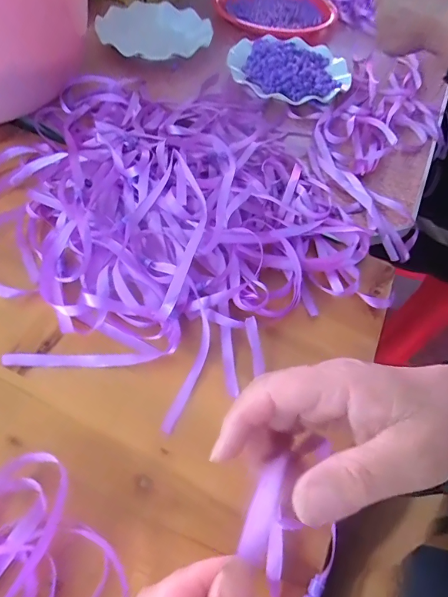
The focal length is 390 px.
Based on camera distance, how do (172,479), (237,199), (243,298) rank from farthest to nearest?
(237,199) > (243,298) > (172,479)

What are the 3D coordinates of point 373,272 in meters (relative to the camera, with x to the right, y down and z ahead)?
(0.153, -0.026, 0.399)

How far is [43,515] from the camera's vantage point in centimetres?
25.2

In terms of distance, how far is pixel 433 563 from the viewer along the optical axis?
244 mm

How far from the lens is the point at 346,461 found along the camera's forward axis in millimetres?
163

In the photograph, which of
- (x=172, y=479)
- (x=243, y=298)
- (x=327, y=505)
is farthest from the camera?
(x=243, y=298)

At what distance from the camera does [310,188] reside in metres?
0.451

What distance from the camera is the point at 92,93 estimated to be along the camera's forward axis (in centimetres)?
53.6

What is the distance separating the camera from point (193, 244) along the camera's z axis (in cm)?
36.0

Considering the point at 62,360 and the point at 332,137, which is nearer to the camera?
the point at 62,360

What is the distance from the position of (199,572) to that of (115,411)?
17.5 cm

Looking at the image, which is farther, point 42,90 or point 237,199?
point 42,90

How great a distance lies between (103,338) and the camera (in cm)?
33.5

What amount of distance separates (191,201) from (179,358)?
165mm

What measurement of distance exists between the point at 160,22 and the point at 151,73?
157mm

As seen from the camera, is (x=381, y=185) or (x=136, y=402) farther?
(x=381, y=185)

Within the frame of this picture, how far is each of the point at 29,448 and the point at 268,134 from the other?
0.462 metres

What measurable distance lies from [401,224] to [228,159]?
0.211m

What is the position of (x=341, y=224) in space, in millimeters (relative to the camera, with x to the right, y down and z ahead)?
(125, -78, 412)

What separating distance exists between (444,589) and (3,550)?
0.867 ft

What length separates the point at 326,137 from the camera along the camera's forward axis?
51.8 cm

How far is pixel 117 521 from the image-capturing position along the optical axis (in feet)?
0.859

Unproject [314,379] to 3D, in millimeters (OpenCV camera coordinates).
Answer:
(42, 37, 179)
